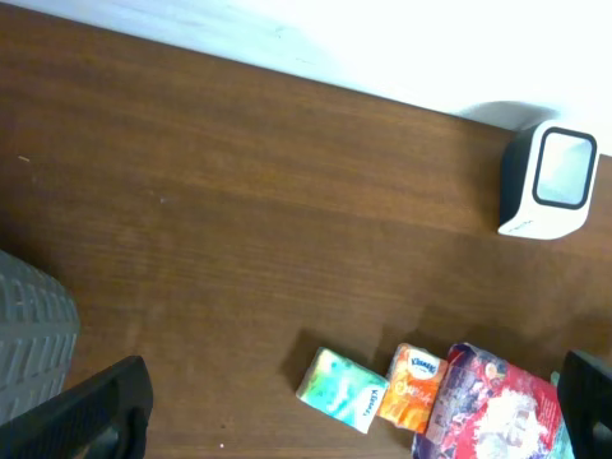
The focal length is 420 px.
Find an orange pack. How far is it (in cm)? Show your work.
Position in the image: (417, 370)
Endpoints: (398, 426), (424, 352)
Apparent size = sqrt((424 - 398)**2 + (426 - 352)**2) = 78 px
Actual size ~ 7.7 cm
Depth = focal length * actual size / apparent size = 420 * 7.7 / 78 = 41.5 cm
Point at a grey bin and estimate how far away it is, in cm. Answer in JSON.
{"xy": [13, 310], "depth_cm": 22.4}
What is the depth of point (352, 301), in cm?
44.3
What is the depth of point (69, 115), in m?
0.405
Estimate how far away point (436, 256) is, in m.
0.480
